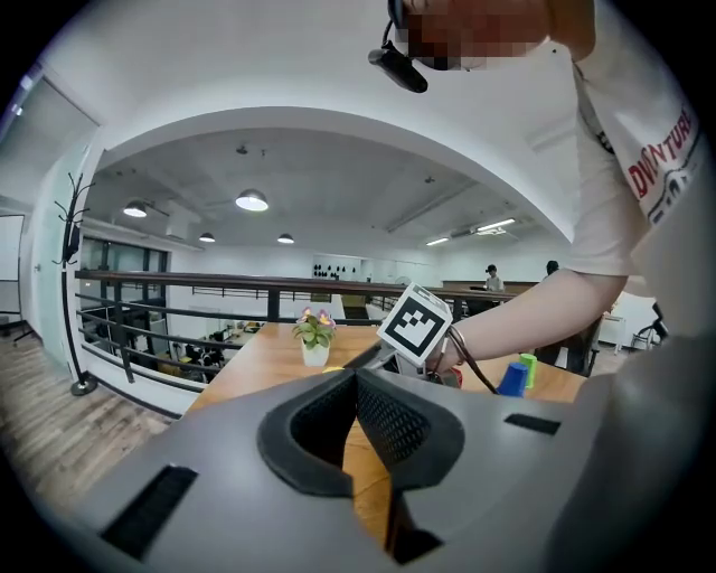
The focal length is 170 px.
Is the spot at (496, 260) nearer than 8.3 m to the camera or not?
Yes.

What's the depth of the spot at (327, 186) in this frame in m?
3.6 m.

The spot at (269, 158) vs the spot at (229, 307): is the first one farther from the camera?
No.

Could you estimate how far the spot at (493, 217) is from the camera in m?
3.5 m.

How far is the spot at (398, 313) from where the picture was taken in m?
0.2 m.

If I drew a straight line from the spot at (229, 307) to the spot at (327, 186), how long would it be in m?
4.8 m.

